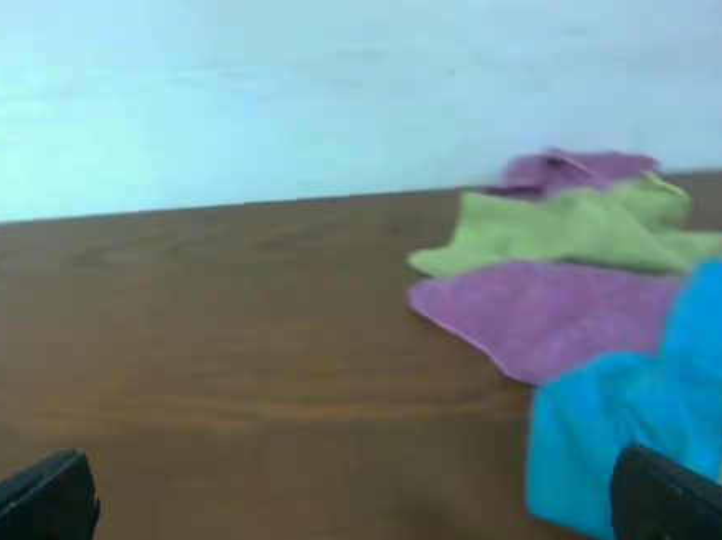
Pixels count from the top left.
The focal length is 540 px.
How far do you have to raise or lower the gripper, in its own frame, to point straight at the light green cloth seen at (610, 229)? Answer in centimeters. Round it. Down by 6 cm
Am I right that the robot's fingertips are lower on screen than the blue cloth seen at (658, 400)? Yes
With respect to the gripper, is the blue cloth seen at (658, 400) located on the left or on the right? Right
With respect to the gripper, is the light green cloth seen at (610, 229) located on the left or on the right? Right
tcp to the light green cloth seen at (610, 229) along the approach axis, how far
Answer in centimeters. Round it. Around 33 cm
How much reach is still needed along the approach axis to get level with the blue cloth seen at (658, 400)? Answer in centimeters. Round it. Around 14 cm
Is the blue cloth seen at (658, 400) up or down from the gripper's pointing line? Down
